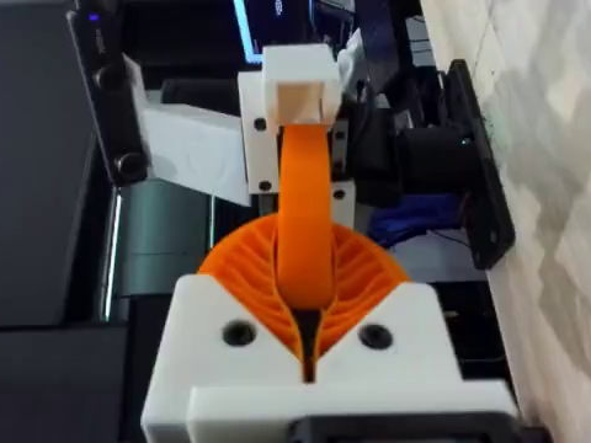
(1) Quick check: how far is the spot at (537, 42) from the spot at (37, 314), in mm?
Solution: As the crow flies, the spot at (537, 42) to the spot at (37, 314) is 2454 millimetres.
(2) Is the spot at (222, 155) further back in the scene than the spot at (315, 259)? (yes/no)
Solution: yes
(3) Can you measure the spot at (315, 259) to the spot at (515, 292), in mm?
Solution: The direct distance between the spot at (315, 259) and the spot at (515, 292) works out to 267 millimetres.
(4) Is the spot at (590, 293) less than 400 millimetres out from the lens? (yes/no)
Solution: yes
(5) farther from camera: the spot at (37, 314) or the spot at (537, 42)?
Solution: Looking at the spot at (37, 314) and the spot at (537, 42), the one further back is the spot at (37, 314).
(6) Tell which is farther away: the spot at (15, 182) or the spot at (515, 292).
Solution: Between the spot at (15, 182) and the spot at (515, 292), the object deeper in the scene is the spot at (15, 182).
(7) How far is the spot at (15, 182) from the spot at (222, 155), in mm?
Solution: A string stretched from the spot at (15, 182) to the spot at (222, 155) would measure 2680 millimetres.
